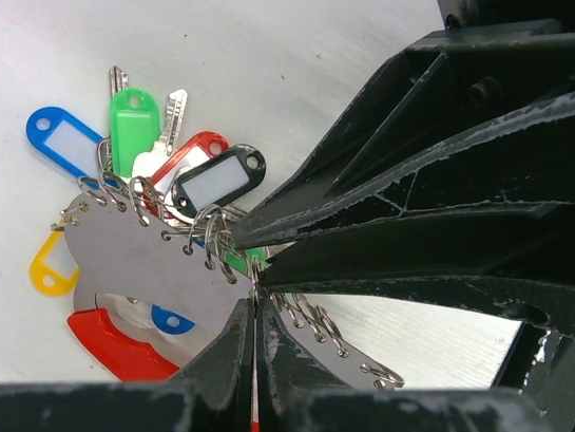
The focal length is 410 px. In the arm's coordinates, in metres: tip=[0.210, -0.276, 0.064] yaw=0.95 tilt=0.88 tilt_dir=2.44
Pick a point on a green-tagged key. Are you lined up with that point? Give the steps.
Green-tagged key: pixel (134, 111)
Spot straight below the gripper: (246, 291)
Offset right in the image ~ -0.051 m
Offset up in the image ~ 0.084 m
Image right, in the arm's axes = (cos(yaw), sin(yaw)) = (cos(0.95), sin(0.95)) = (0.582, 0.813)
Image up, in the arm's axes = (-sin(yaw), cos(yaw)) = (-0.813, 0.582)
Move = offset right * image right + offset up * image up = -0.051 * (0.582, 0.813) + 0.084 * (-0.813, 0.582) = (-0.098, 0.007) m
Goal = tip + move = (0.210, -0.276) + (-0.098, 0.007) = (0.112, -0.269) m
Length of the move = sqrt((-0.098)**2 + 0.007**2) = 0.098 m
Lined up (within 0.02 m)? 0.098 >= 0.02, so no
